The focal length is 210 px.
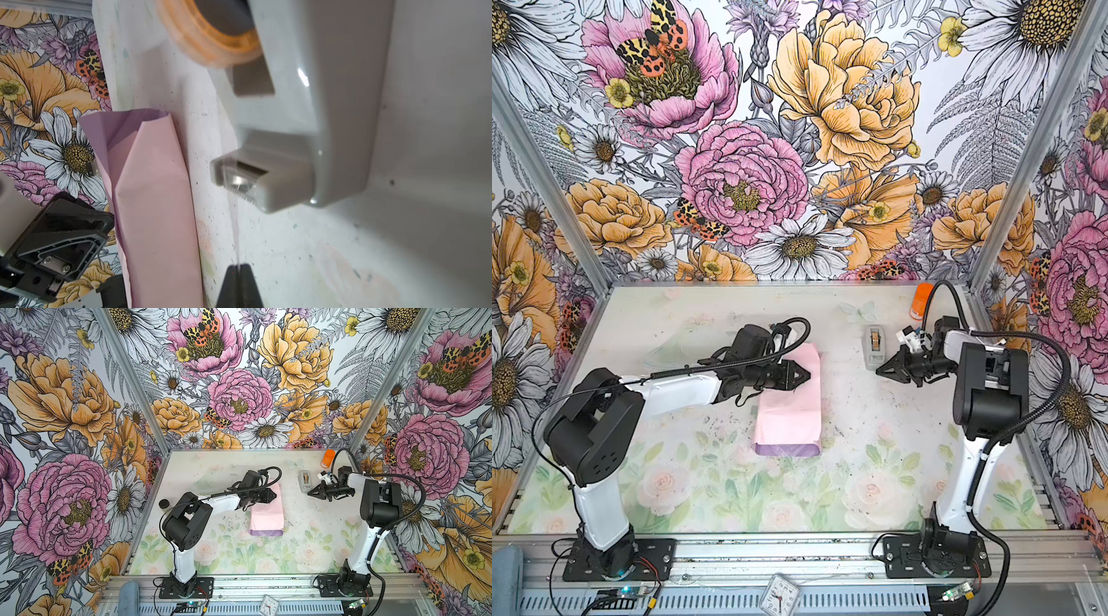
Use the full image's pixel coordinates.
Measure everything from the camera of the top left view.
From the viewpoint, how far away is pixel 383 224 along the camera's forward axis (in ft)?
0.266

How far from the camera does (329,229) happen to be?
102 millimetres

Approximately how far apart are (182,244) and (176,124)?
0.420 feet

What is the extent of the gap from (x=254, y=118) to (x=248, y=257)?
125mm

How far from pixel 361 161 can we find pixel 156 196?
0.630 ft

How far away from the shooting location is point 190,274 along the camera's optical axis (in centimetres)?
25.5

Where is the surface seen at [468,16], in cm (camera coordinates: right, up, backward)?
(5.4, 3.1, -5.4)

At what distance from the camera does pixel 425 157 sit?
66 millimetres

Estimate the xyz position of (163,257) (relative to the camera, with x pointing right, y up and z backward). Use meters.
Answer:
(-0.089, -0.106, -0.227)

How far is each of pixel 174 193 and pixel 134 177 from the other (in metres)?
0.046

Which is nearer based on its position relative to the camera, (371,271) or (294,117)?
(294,117)

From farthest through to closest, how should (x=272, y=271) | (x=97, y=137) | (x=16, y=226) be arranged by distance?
(x=16, y=226)
(x=97, y=137)
(x=272, y=271)

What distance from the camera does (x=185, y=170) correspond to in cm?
23.0

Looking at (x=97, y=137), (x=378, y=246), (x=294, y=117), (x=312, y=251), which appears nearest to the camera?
(x=294, y=117)

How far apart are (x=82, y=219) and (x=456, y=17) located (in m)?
0.301

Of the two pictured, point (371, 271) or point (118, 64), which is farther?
point (118, 64)

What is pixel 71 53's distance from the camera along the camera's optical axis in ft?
2.230

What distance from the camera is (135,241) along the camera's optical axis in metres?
0.203

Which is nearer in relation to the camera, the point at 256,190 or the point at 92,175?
the point at 256,190

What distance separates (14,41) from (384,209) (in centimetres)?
95.2

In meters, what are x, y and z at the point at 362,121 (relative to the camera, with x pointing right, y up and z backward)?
(0.037, 0.010, -0.069)

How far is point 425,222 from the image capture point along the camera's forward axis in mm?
71

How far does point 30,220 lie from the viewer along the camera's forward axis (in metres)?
0.232
